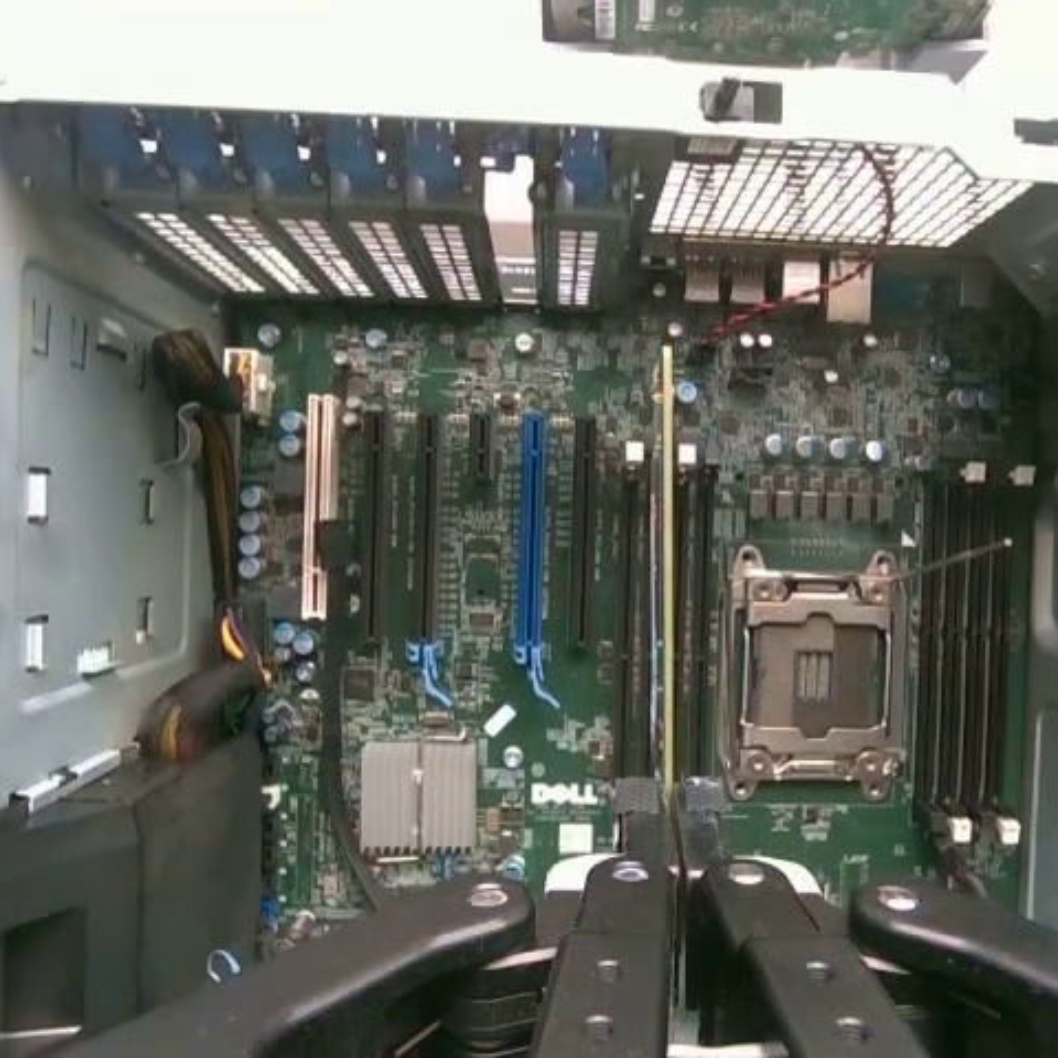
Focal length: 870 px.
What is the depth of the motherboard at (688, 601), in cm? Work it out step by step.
Real size: about 30.9 cm
Endpoints: (265, 619), (1025, 587)
Size in pixels = sqrt((1025 - 265)^2 + (619 - 587)^2) = 761 px
Depth = focal length * real size / size in pixels = 870 * 30.9 / 761 = 35.3 cm
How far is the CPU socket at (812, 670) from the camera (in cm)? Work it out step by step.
Real size: about 8.3 cm
Endpoints: (809, 779), (815, 574)
Size in pixels = sqrt((815 - 809)^2 + (779 - 574)^2) = 205 px
Depth = focal length * real size / size in pixels = 870 * 8.3 / 205 = 35.2 cm
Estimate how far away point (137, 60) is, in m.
0.190
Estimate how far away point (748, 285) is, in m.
0.339
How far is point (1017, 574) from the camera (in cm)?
36.2
